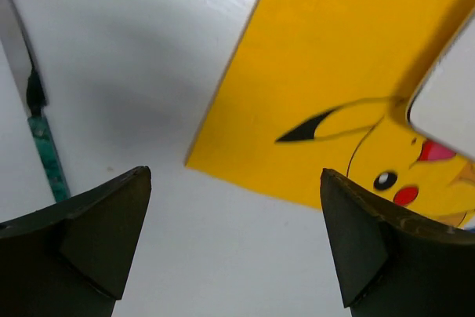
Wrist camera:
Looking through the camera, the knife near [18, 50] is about 222 mm away.
